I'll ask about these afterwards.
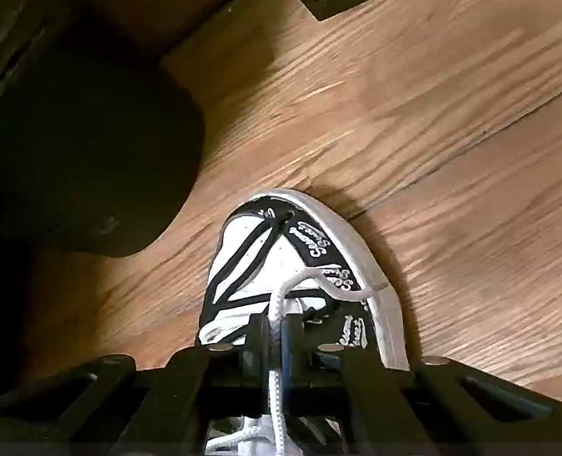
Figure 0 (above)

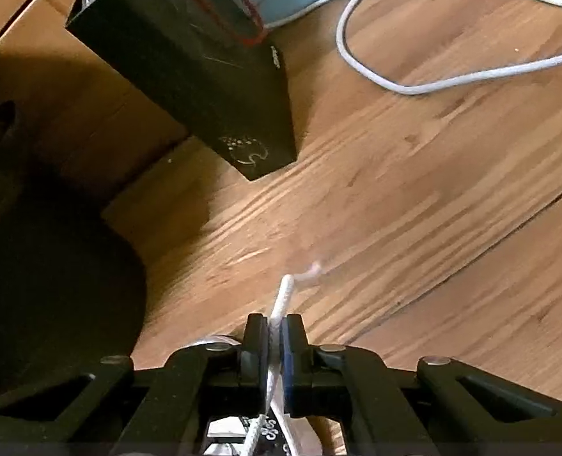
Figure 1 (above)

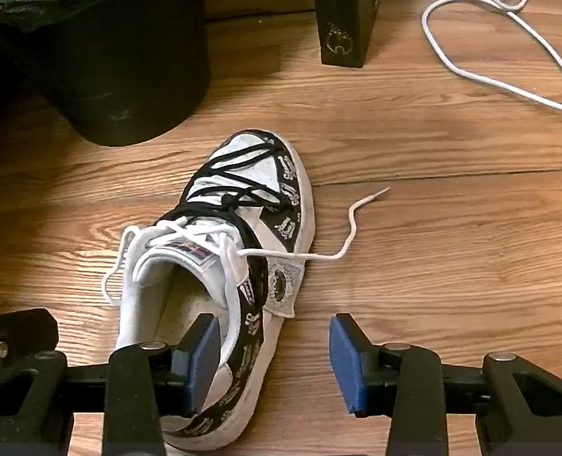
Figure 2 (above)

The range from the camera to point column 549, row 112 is 471 mm.
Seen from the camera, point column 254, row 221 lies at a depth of 360 mm.
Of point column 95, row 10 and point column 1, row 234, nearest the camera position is point column 95, row 10.
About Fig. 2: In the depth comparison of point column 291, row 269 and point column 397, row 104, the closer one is point column 291, row 269.
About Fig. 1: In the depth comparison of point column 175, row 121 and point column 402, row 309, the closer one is point column 402, row 309.
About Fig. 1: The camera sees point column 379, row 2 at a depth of 457 mm.
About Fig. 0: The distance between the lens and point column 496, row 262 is 239 mm.
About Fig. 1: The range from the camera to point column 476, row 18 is 371 mm.
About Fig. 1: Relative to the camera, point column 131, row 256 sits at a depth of 446 mm.
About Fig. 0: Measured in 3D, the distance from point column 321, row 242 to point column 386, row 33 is 184 mm.
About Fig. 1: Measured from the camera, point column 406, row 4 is 431 mm away.
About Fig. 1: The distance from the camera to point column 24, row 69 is 404 mm.
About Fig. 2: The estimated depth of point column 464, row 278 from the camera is 381 mm.
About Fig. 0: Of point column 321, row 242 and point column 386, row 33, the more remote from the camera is point column 386, row 33.
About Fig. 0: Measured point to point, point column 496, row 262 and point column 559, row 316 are 47 mm apart.
